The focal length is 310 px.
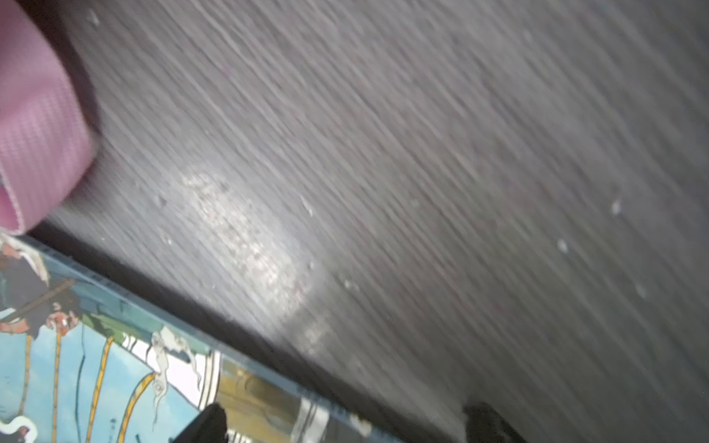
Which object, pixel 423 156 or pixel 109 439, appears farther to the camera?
pixel 109 439

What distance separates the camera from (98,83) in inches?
4.00

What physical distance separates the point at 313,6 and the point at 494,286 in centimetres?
8.3

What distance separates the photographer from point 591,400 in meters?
0.080

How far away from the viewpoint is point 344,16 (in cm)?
8.2

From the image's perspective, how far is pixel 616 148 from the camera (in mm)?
72

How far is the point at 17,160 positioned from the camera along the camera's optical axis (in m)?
0.094

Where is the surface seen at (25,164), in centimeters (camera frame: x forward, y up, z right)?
(9.5, 1.6, -9.8)

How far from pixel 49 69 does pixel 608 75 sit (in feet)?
0.490

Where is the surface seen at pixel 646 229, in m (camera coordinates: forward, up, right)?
(0.073, -0.002, 0.068)

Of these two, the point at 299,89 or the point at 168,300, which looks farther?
the point at 168,300

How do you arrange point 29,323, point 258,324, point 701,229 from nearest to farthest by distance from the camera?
point 701,229 → point 258,324 → point 29,323

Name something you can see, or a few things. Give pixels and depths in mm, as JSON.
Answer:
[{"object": "illustrated book", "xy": [68, 392], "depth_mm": 131}]

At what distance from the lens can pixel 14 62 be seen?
95 mm

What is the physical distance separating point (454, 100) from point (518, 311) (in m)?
0.054

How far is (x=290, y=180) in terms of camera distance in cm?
9.2

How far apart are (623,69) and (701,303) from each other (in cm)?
5.4

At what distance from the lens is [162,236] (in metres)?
0.107
